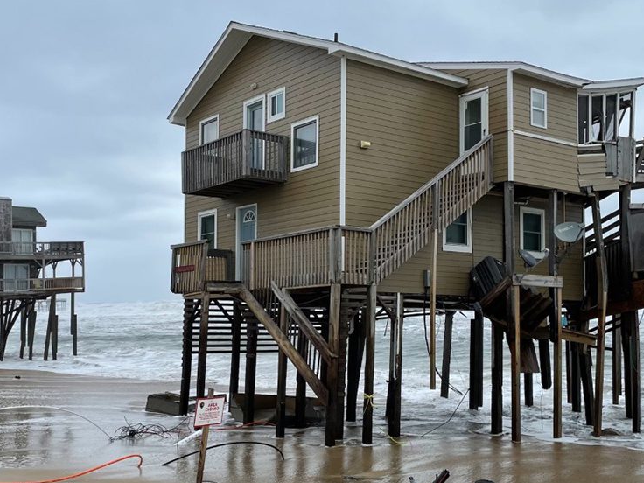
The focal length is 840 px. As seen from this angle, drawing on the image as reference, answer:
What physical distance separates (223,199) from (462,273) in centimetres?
621

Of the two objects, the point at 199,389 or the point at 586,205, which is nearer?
the point at 199,389

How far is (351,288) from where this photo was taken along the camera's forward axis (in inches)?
649

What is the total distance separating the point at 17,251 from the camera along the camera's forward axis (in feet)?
161

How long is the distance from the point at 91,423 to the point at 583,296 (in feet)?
39.9

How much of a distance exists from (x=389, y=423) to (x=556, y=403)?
3.82 m

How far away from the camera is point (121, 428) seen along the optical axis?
1680 centimetres

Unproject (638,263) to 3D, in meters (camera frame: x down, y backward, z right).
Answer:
(0.53, -19.81, 7.28)

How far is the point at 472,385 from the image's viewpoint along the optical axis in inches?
928

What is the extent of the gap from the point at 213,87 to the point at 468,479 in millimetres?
13295

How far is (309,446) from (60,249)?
1438 inches

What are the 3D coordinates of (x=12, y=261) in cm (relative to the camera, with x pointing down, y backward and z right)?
(115, -4946, -1838)

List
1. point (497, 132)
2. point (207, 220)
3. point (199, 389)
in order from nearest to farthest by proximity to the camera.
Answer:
1. point (199, 389)
2. point (497, 132)
3. point (207, 220)

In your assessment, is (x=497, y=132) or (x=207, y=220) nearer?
(x=497, y=132)

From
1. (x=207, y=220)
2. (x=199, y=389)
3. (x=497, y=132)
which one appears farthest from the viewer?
(x=207, y=220)

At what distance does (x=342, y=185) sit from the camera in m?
17.4

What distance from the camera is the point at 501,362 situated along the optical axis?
61.3 ft

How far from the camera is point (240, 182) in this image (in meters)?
19.0

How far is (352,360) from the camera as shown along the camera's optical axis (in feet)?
68.0

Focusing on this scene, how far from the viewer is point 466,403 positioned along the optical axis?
992 inches

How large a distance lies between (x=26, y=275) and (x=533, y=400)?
34.6 metres

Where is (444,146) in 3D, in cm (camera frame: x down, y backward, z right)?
(-212, -1931, 276)
